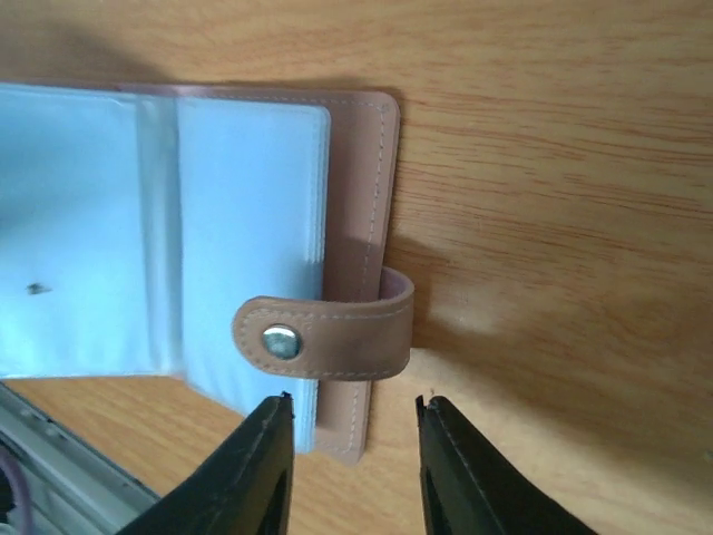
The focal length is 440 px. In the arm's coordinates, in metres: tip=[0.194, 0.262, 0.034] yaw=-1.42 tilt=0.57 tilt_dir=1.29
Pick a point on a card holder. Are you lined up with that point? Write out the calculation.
Card holder: pixel (354, 333)
Going straight down, the gripper lands at: (406, 371)
Gap right in the image ~ -0.001 m
Gap up in the image ~ 0.019 m
Image right, in the arm's axes = (cos(yaw), sin(yaw)) = (cos(-1.42), sin(-1.42)) = (0.150, -0.989)
Image up, in the arm's axes = (-sin(yaw), cos(yaw)) = (0.989, 0.150)
Move = gap right * image right + gap up * image up = -0.001 * (0.150, -0.989) + 0.019 * (0.989, 0.150) = (0.019, 0.004) m
Goal = tip + move = (0.194, 0.262) + (0.019, 0.004) = (0.213, 0.266) m
Distance to move = sqrt(0.019**2 + 0.004**2) = 0.019 m
Lined up (within 0.02 m)? 0.019 < 0.02, so yes
